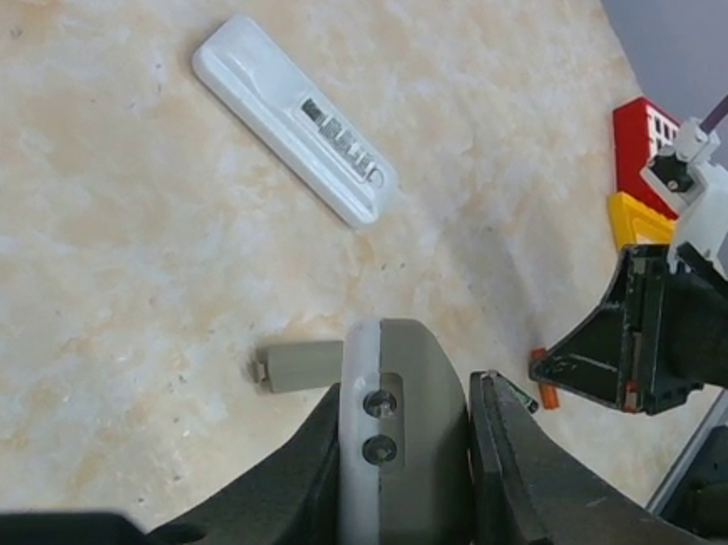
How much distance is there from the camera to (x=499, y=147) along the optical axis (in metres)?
0.541

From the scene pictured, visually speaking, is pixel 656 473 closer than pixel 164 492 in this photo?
No

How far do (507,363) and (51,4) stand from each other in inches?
13.10

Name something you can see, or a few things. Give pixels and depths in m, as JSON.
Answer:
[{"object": "remote", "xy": [404, 455], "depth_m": 0.108}]

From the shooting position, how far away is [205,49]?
1.264 ft

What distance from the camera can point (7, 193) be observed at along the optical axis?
321 mm

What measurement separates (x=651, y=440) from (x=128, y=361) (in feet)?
1.380

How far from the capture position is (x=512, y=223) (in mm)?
526

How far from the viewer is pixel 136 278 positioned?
344 mm

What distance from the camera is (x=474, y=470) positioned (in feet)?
0.387

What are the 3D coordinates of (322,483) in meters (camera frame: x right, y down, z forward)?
(-0.005, 0.028, 0.095)

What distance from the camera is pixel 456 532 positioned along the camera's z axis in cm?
10.9

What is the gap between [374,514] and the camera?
0.104m

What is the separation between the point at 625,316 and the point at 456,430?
0.331 metres

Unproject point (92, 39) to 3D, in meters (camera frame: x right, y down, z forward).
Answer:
(-0.130, -0.113, 0.366)

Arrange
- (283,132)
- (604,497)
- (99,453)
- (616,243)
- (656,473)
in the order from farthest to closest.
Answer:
(616,243)
(656,473)
(283,132)
(99,453)
(604,497)

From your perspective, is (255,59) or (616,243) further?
(616,243)

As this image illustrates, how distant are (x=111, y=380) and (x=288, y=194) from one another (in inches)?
5.61
